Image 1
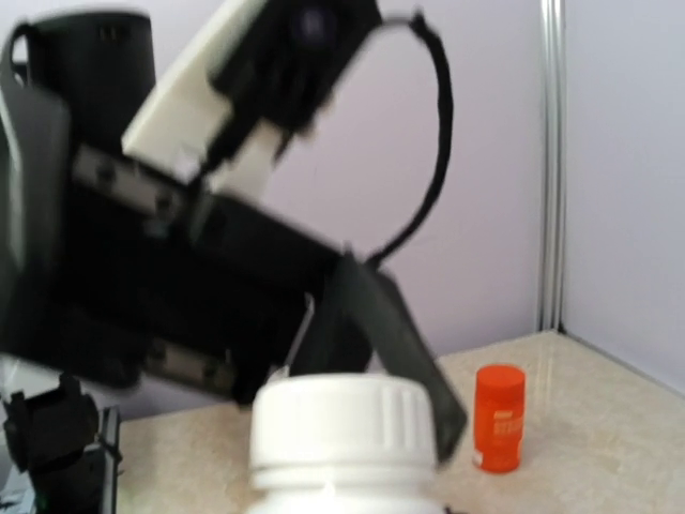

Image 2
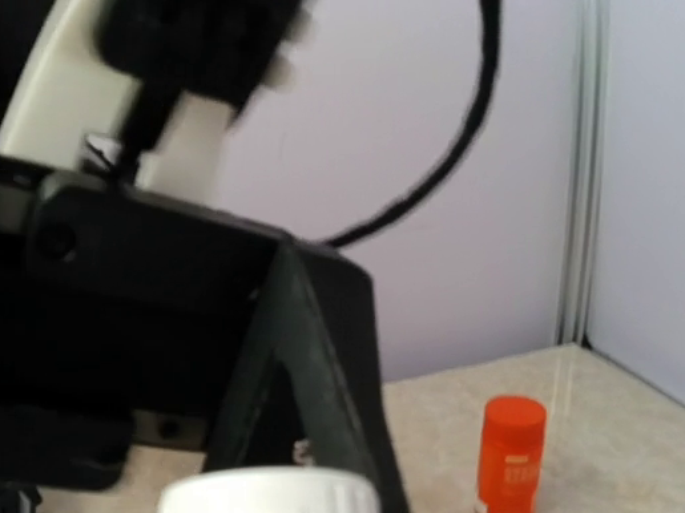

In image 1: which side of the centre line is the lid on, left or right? Right.
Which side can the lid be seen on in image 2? Right.
